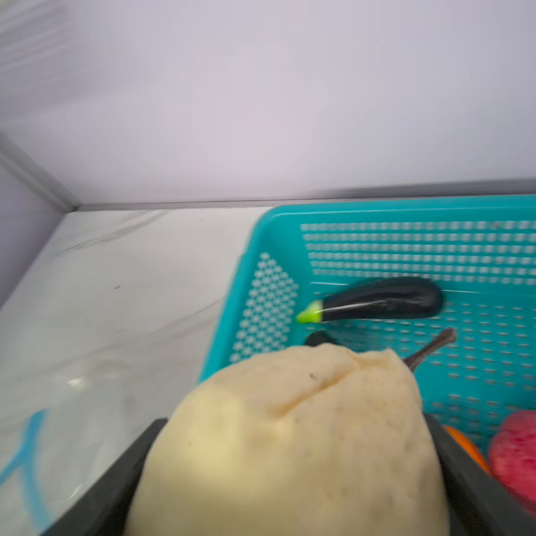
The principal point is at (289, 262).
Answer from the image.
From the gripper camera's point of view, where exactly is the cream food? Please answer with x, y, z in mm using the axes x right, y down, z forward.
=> (2, 36, 63)
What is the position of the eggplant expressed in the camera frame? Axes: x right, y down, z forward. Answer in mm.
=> (94, 41, 323)
